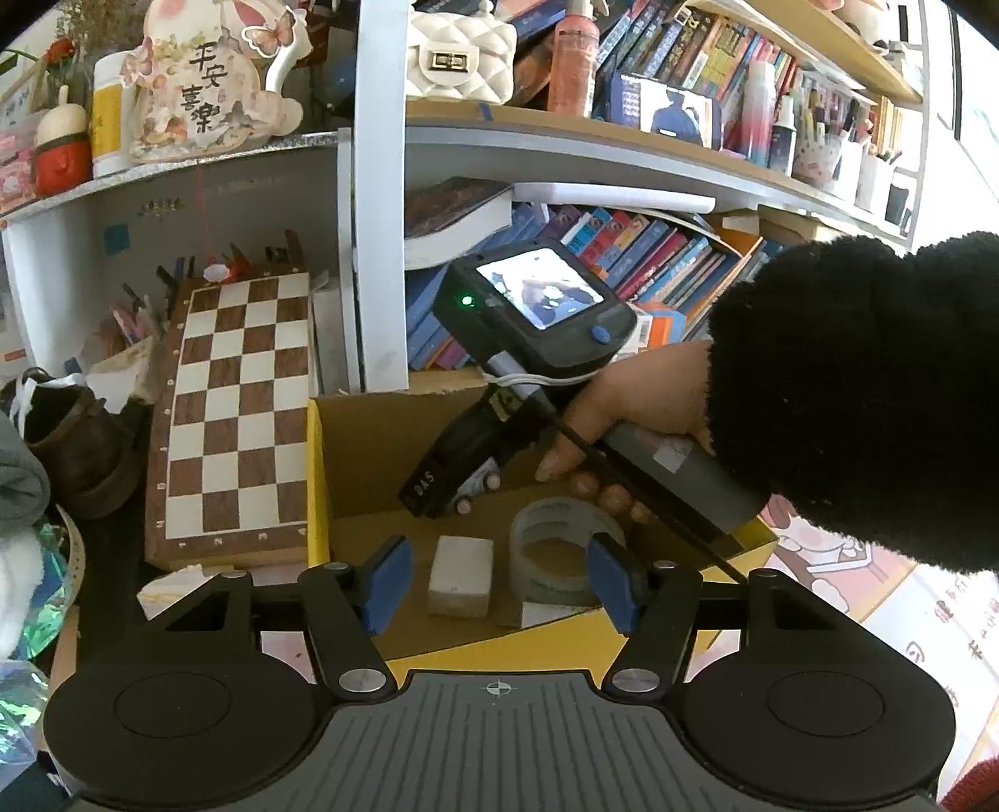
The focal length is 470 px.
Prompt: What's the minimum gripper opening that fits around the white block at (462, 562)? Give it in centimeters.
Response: 4

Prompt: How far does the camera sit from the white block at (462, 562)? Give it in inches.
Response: 12

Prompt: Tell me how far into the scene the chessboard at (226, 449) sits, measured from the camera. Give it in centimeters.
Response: 31

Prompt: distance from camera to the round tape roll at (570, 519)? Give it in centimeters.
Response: 35

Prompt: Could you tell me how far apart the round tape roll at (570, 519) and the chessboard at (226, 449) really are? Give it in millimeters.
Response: 272

